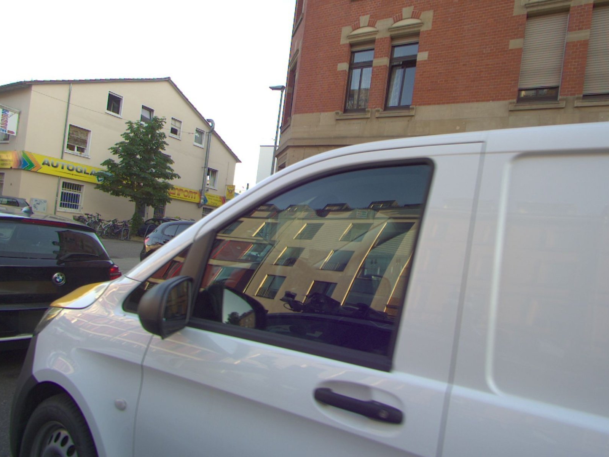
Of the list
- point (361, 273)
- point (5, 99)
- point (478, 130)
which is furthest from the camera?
point (5, 99)

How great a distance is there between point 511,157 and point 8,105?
29.9 m

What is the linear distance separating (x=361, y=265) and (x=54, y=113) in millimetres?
26478

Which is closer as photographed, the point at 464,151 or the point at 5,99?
the point at 464,151

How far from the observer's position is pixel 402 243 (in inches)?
41.1

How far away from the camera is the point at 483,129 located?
1033 millimetres

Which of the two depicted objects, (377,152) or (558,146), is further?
(377,152)

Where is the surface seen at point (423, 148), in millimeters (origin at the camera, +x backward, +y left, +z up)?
(-1280, -406, 259)

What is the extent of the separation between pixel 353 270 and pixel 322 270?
0.76 ft

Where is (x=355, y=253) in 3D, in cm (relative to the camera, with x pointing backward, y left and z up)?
(-266, -37, -18)

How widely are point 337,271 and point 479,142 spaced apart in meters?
1.68

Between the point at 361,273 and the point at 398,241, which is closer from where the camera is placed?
the point at 398,241

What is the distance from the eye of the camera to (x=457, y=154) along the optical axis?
125cm

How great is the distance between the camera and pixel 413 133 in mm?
1139

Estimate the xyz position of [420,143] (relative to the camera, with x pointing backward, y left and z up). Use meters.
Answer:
(-1.17, -0.36, 0.25)

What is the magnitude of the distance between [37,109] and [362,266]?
26092 millimetres

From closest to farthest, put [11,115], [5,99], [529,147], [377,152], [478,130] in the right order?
[478,130]
[529,147]
[377,152]
[11,115]
[5,99]

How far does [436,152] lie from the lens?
44.3 inches

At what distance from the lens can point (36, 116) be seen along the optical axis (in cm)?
2213

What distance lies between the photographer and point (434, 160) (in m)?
1.09

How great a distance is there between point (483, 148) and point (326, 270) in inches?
68.9

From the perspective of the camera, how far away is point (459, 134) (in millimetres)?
1094

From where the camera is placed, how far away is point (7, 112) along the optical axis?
71.3 ft
